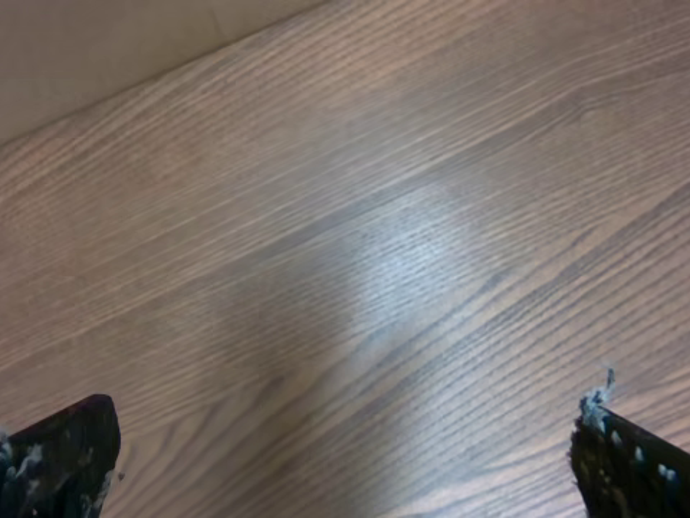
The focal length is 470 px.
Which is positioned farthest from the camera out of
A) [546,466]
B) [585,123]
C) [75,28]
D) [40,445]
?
[585,123]

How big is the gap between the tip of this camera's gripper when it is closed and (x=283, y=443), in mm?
264

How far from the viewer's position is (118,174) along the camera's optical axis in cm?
36.7

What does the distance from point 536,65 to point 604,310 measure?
0.196m

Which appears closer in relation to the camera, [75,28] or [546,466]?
[75,28]

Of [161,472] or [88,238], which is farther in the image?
[88,238]

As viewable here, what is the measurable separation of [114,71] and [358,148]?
0.194m

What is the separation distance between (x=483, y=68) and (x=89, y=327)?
0.363m

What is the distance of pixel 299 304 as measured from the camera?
1.144 ft

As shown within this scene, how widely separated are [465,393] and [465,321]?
52mm

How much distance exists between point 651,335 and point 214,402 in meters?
0.323

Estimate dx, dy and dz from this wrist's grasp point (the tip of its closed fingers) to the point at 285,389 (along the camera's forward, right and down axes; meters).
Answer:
(0.246, -0.044, 0.061)

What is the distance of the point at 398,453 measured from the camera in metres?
0.332

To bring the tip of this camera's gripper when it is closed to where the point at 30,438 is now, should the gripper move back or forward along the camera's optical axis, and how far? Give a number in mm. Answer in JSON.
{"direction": "back", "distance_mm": 23}

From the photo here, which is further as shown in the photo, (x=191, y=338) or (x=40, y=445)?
(x=191, y=338)

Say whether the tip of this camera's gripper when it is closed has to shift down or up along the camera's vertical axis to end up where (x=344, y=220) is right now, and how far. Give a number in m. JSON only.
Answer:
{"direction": "up", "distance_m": 0.063}

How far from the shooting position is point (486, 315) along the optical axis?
342mm

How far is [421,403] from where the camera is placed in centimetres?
33.6

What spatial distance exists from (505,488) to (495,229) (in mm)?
186

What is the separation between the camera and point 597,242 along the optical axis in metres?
0.346

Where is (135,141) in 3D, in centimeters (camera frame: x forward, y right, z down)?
(37.0, -16.5, -9.2)

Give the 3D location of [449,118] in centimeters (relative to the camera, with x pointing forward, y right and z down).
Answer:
(36.2, 8.1, -10.9)

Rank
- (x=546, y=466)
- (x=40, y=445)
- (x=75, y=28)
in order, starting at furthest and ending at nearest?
1. (x=546, y=466)
2. (x=75, y=28)
3. (x=40, y=445)

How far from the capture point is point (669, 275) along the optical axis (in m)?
0.340

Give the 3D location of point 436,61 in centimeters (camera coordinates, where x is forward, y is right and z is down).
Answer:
(36.9, 7.3, -15.7)

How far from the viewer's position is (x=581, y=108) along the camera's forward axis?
1.179 feet

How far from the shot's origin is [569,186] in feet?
1.155
